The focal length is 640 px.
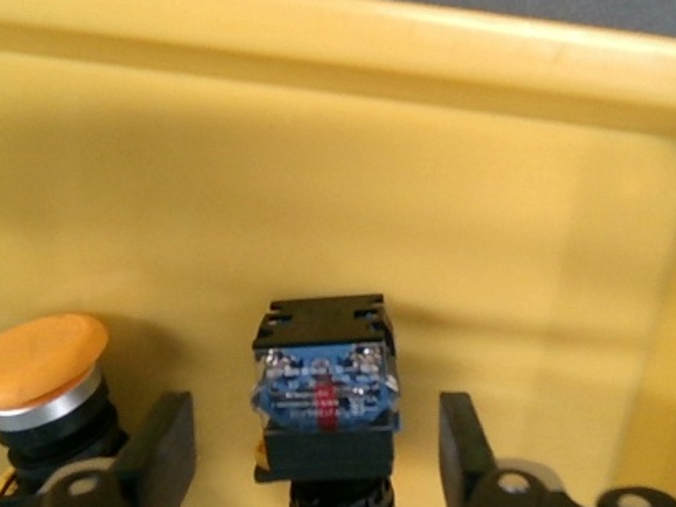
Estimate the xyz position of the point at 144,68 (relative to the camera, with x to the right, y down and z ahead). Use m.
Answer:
(-0.050, -0.048, 0.163)

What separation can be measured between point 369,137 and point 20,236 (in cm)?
10.2

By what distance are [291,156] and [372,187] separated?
0.077 feet

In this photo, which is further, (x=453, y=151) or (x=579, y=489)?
(x=579, y=489)

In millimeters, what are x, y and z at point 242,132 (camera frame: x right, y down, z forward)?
(-26, -32, 169)

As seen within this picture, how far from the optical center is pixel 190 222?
0.178 meters

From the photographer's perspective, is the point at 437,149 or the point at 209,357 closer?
the point at 437,149

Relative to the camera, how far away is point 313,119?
16.7 centimetres

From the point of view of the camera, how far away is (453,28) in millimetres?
132

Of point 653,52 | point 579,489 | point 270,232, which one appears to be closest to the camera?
point 653,52

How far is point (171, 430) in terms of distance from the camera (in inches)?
5.68

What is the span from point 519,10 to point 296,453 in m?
0.126

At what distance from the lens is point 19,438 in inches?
6.53

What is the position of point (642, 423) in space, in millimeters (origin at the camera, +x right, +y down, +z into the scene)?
(90, 50, 191)

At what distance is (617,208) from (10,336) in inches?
6.77

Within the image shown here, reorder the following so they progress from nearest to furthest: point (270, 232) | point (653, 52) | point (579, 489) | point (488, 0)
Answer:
1. point (653, 52)
2. point (488, 0)
3. point (270, 232)
4. point (579, 489)

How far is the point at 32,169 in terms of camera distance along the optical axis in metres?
0.174

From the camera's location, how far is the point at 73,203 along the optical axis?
6.97 inches

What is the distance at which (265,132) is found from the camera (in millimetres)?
169

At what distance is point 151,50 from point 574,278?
0.127 m

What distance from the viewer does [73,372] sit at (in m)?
0.168

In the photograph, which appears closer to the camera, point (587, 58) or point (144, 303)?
point (587, 58)

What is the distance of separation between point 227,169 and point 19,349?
7.5cm
